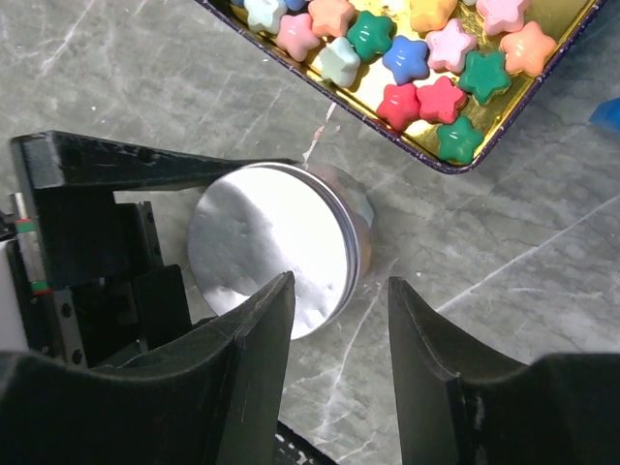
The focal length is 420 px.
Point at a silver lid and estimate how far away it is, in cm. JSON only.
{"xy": [269, 228], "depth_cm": 18.7}
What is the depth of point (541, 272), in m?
0.226
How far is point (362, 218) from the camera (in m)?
0.208
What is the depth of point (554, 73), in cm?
20.5
